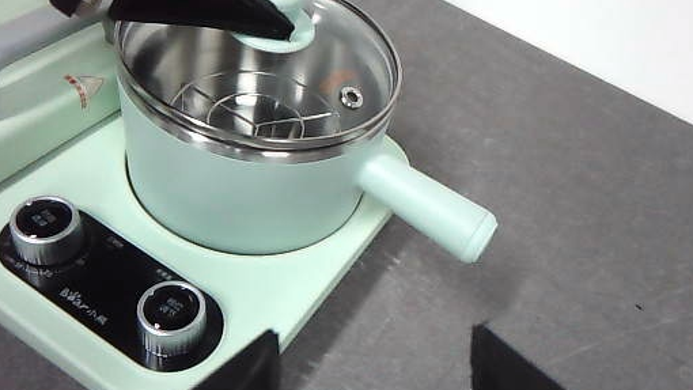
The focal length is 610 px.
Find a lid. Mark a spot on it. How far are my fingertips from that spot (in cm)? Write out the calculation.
Where the fingertips would meet: at (378, 348), depth: about 12.3 cm
Lid: at (243, 91), depth: about 40.1 cm
Ahead = object depth - fingertip depth = 40.1 - 12.3 = 27.8 cm
Right of the fingertips: about -8.6 cm
Down from the fingertips: about -10.2 cm
Total distance = sqrt(ahead^2 + right^2 + down^2) = sqrt(27.8^2 + (-8.6)^2 + (-10.2)^2) = 30.8 cm
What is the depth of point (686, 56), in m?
0.650
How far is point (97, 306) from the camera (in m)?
0.317
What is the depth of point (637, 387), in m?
0.435
